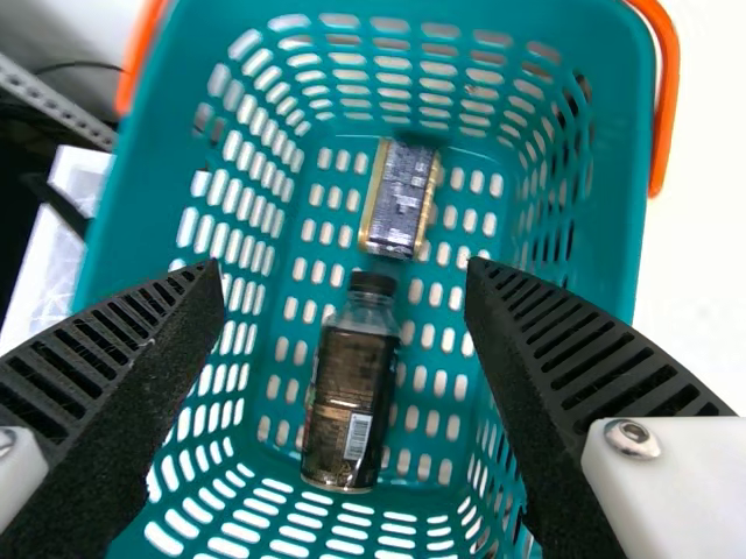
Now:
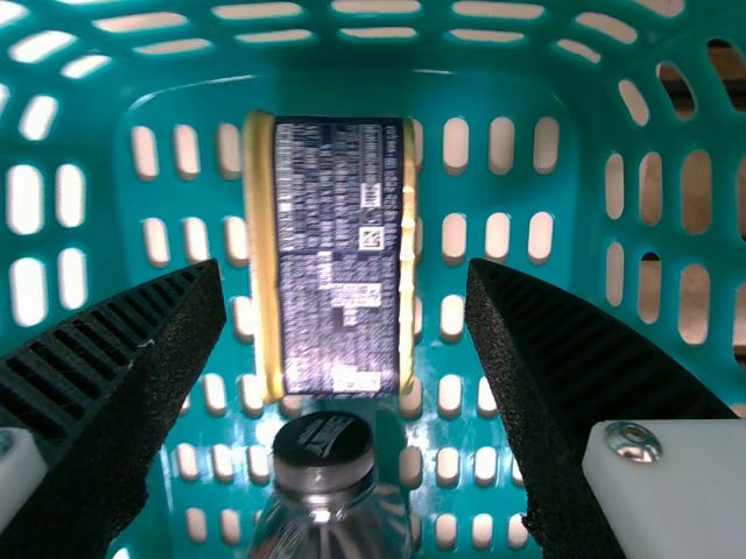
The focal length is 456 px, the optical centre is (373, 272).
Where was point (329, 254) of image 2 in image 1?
[400, 183]
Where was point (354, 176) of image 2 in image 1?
[415, 159]
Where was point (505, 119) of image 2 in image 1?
[479, 171]
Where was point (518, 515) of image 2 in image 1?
[460, 376]
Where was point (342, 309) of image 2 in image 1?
[399, 205]
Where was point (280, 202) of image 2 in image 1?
[387, 162]
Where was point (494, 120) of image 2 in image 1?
[474, 170]
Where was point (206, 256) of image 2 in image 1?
[336, 204]
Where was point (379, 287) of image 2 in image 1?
[415, 199]
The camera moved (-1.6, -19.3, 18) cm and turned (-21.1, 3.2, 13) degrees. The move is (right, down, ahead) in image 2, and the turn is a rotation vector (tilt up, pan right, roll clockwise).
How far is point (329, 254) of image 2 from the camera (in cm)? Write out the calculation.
Same point in image 1: (400, 183)
Lens distortion: small
Corrected for the turn = (400, 183) rotated by (21.1, -3.2, -13) degrees = (331, -14)
Shift in y = -14 - 254 = -268 px
Pixels from centre = -14 - 272 = -286 px
Depth = (focal length * move down - pixels from centre * move ahead) / shift = (456 * (-19.3) - (-286) * 18) / (-268) = (-8800.8 - (-5148)) / (-268) = -3652.8 / (-268) = 13.6 cm
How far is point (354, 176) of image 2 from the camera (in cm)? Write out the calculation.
Same point in image 1: (415, 159)
Lens distortion: small
Corrected for the turn = (415, 159) rotated by (21.1, -3.2, -13) degrees = (342, -51)
Shift in y = -51 - 176 = -227 px
Pixels from centre = -51 - 272 = -323 px
Depth = (focal length * move down - pixels from centre * move ahead) / shift = (456 * (-19.3) - (-323) * 18) / (-227) = (-8800.8 - (-5814)) / (-227) = -2986.8 / (-227) = 13.2 cm
